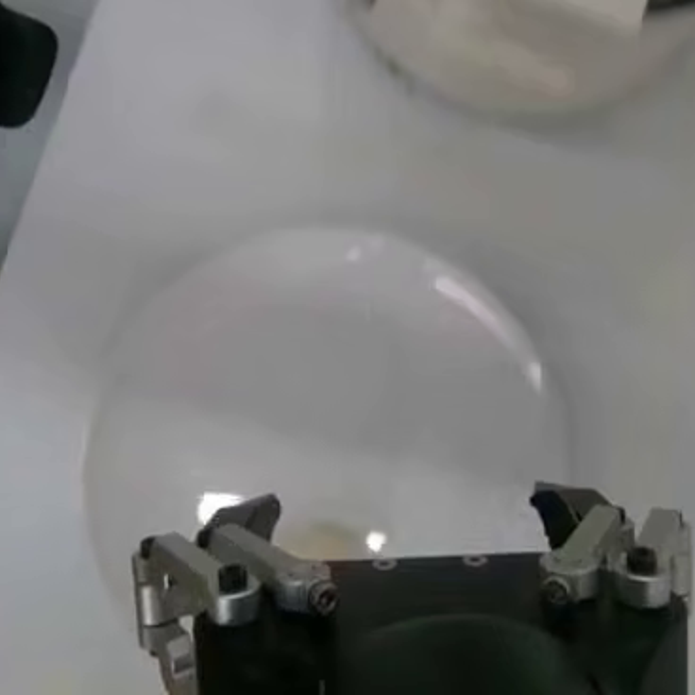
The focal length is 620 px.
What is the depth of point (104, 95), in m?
0.43
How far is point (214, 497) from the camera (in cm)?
41.4
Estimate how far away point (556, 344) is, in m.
0.46
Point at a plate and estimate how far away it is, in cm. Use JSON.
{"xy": [325, 372], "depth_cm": 42.8}
